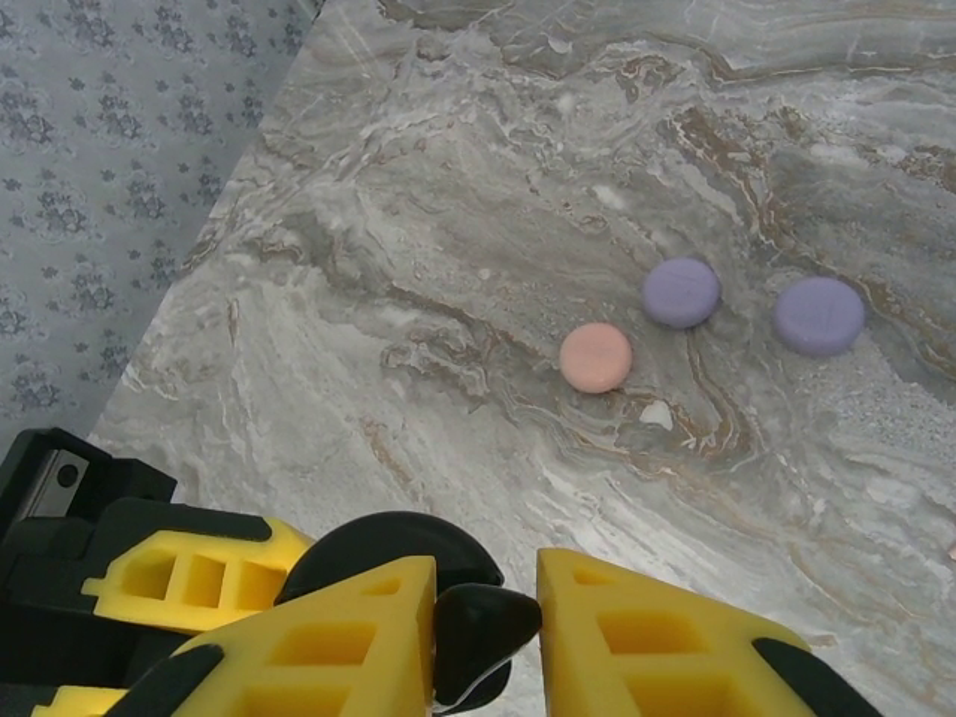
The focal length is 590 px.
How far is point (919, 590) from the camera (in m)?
0.302
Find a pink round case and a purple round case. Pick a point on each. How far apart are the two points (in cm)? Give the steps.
Pink round case: at (596, 357), depth ≈ 39.3 cm
Purple round case: at (680, 292), depth ≈ 38.7 cm
Offset across the image ≈ 7.0 cm
Depth offset = 39.3 − 38.7 = 0.6 cm
Total distance = √(offset across the image² + depth offset²) = √(7.0² + 0.6²) = 7.0 cm
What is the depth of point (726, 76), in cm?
45.5
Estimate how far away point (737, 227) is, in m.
0.408
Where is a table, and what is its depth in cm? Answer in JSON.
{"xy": [448, 269], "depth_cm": 49.0}
